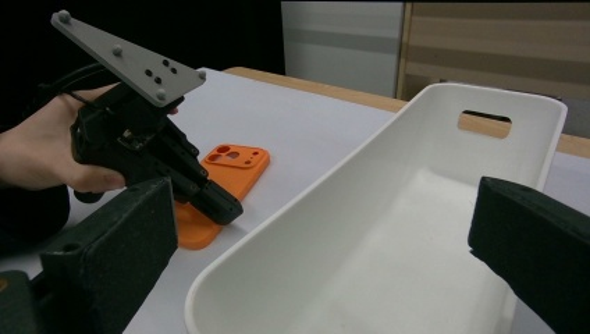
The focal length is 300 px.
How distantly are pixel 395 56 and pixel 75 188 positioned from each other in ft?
4.796

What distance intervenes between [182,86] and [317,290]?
6.55 inches

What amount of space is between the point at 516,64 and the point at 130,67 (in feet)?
4.544

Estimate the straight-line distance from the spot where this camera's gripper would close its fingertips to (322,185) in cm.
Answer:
5.6

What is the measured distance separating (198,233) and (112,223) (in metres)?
0.202

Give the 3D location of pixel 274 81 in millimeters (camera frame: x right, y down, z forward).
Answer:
(-42, -183, 648)

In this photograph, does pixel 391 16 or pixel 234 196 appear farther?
pixel 391 16

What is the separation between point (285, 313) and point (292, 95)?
0.416 metres

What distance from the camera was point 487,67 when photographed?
1.209 metres

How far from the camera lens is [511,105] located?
239 millimetres

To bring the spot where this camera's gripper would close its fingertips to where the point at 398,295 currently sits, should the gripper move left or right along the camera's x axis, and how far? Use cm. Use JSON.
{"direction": "right", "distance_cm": 6.1}

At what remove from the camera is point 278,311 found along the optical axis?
171 millimetres

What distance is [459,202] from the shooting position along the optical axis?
10.68 inches

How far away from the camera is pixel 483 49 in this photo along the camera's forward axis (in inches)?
46.73

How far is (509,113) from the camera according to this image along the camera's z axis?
0.243 meters

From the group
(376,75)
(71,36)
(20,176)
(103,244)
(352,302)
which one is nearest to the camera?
(103,244)

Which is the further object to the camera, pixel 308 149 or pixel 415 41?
pixel 415 41

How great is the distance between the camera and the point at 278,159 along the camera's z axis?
0.362 m

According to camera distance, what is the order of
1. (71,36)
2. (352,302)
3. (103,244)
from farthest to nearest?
(352,302)
(71,36)
(103,244)

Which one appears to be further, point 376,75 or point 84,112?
point 376,75

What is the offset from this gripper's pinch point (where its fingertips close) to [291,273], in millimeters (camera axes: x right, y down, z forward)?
(-10, 54, 58)

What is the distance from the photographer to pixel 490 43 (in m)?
1.165

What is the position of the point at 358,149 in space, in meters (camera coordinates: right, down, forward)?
(0.040, -0.011, 0.190)

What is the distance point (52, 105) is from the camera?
0.217 meters

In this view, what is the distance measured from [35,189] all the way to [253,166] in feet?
0.614

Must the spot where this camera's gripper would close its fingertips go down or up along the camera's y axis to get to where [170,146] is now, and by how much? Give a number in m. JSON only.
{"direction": "up", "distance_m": 0.023}

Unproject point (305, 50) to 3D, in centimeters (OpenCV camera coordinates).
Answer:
(6.3, -66.0, 172.0)
